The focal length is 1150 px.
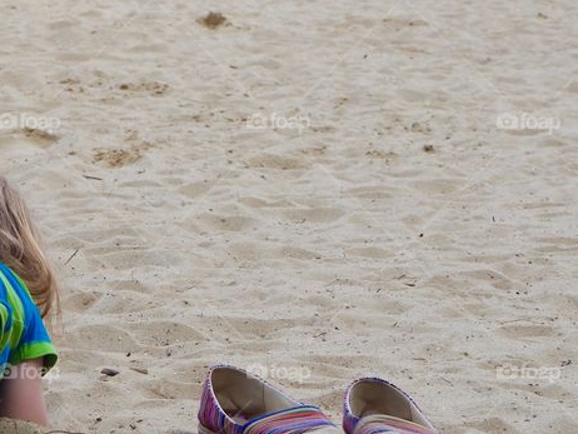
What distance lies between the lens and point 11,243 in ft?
9.98

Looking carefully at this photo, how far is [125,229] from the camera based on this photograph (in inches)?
195

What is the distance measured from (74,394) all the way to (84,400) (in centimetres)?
5

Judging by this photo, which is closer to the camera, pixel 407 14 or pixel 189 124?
pixel 189 124

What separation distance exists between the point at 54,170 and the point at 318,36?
3.40 meters

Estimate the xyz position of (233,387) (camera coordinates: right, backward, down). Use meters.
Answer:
(-0.17, -3.40, 0.50)

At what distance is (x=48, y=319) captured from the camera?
378 centimetres

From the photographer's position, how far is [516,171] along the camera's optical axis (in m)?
5.87

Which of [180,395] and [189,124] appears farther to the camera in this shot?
[189,124]

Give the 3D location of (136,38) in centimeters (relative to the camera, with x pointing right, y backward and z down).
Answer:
(-109, -818, -128)

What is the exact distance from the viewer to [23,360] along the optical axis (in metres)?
3.05

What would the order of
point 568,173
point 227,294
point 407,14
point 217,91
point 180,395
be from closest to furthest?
point 180,395 < point 227,294 < point 568,173 < point 217,91 < point 407,14

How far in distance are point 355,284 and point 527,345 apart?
0.79 m

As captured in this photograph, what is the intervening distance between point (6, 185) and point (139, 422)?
2.66 ft

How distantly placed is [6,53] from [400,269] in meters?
4.00

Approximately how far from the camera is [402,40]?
8.53 m

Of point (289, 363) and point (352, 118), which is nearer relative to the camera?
point (289, 363)

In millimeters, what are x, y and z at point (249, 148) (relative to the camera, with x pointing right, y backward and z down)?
(-209, -6070, -365)

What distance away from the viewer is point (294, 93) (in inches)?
279

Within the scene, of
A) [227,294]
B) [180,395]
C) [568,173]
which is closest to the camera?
[180,395]

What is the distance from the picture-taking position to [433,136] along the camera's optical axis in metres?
6.37

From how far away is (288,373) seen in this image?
377 centimetres

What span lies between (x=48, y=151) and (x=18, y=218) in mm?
2885
